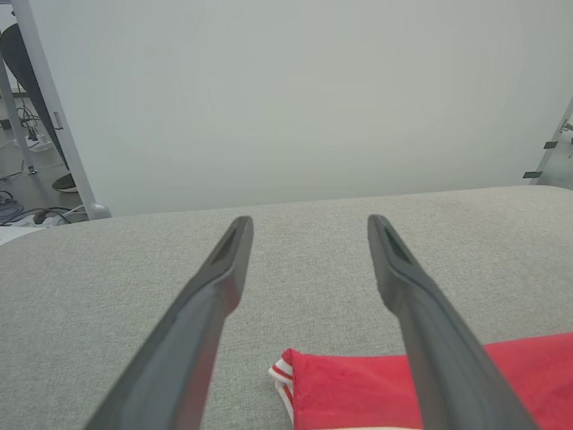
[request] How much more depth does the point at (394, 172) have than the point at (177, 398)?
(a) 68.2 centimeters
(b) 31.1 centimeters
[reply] (a) 68.2 centimeters
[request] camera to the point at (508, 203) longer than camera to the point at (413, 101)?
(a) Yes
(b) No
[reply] (b) No
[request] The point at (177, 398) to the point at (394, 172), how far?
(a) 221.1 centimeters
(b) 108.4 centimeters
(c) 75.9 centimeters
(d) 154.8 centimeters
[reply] (c) 75.9 centimeters
